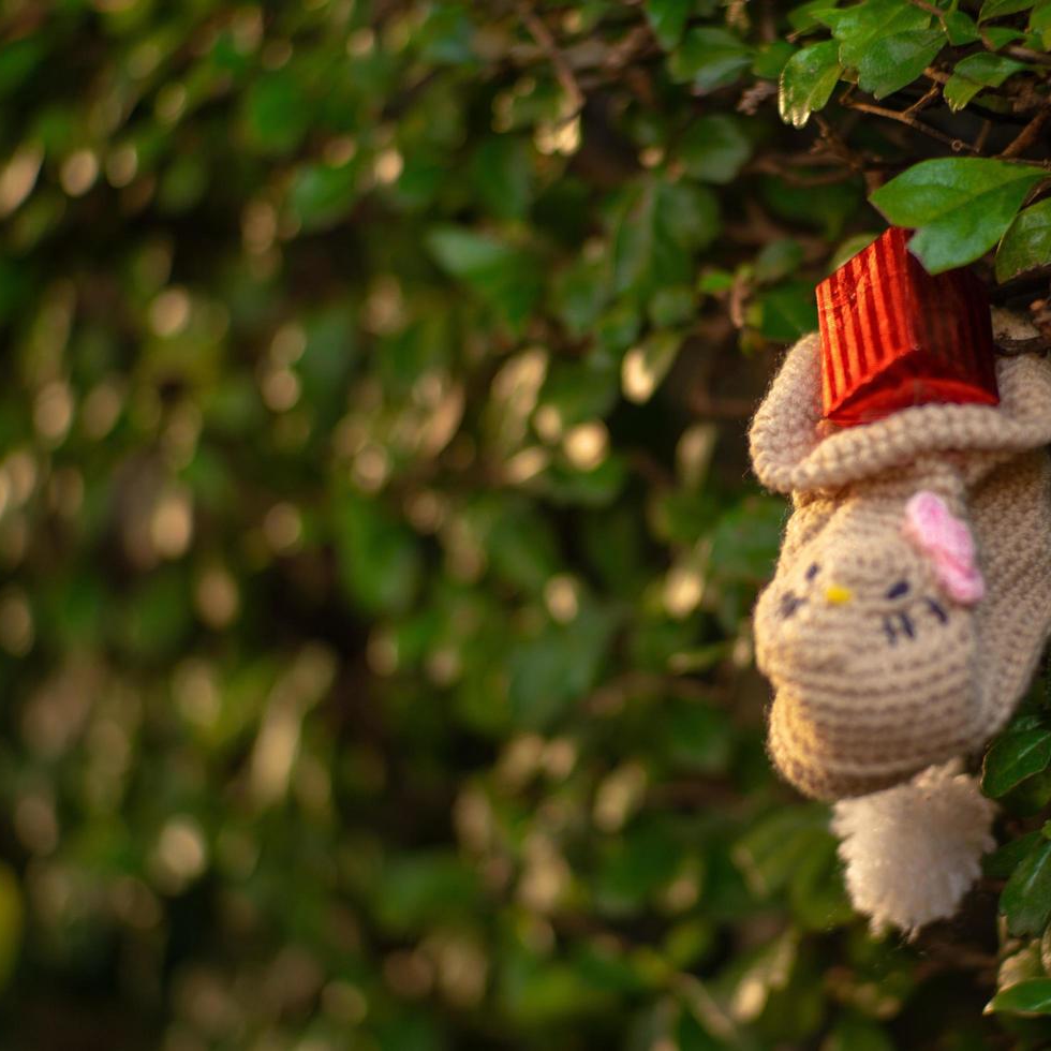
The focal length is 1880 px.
how wide the red paper hat is? Round it.

About 3cm

What gripper opening do I need for the green leaf at (956, 206)? Round it.

About 2cm

Depth-wise, which is further back, the knitted toy or the white pom-pom?

The white pom-pom

